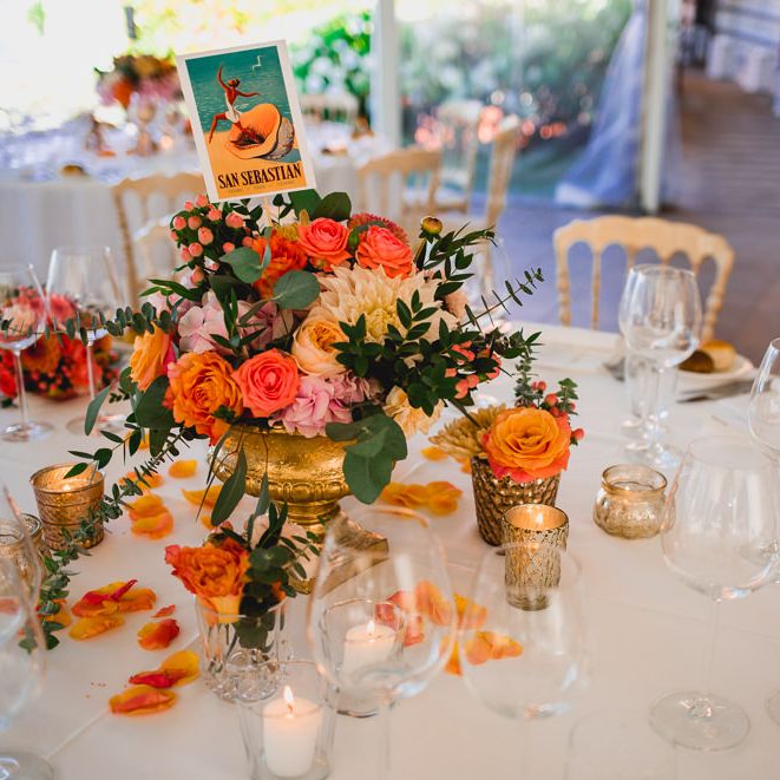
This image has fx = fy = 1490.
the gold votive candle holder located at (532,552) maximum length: 0.08 m
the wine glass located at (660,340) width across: 0.09 m
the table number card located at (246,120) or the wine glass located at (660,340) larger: The wine glass
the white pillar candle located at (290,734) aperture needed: 0.04 m
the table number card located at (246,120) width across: 0.10 m
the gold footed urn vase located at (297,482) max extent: 0.19 m
